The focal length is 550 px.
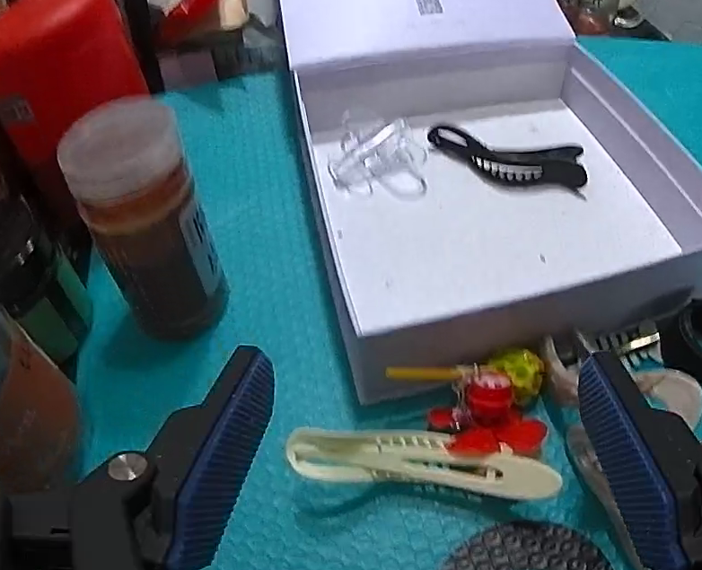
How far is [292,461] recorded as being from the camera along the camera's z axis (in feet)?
0.703

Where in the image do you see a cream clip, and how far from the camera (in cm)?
(424, 461), 22.5 cm

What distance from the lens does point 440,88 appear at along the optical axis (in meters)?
0.385

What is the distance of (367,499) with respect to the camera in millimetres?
235

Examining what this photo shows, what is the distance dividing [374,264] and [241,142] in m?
0.156

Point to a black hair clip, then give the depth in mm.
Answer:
(513, 161), 337 mm

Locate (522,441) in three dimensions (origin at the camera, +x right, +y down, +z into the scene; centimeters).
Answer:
(7.2, 6.9, 22.4)

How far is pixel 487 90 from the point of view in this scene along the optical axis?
394 millimetres

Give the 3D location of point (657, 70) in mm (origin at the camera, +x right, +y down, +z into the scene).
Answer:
(287, -197, 432)

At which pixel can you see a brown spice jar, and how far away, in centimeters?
(145, 223), 23.0 centimeters

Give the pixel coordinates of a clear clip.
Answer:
(374, 165)

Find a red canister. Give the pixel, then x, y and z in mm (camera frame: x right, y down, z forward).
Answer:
(56, 89), at (-171, -103, 266)

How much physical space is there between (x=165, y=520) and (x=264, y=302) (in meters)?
0.236

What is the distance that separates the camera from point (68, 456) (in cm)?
23.7

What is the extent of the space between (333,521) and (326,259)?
0.493 feet

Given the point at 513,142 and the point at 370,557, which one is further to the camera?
the point at 513,142

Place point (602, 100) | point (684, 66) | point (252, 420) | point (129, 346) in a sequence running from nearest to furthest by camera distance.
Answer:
point (252, 420) < point (129, 346) < point (602, 100) < point (684, 66)

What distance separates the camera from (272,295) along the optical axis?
310 mm

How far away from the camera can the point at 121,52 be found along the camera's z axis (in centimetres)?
29.6

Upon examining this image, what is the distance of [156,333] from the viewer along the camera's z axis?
0.288m

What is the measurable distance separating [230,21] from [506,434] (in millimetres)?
360

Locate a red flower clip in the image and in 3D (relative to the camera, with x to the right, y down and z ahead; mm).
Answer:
(491, 412), at (59, 56, 228)

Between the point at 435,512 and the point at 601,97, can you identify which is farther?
the point at 601,97
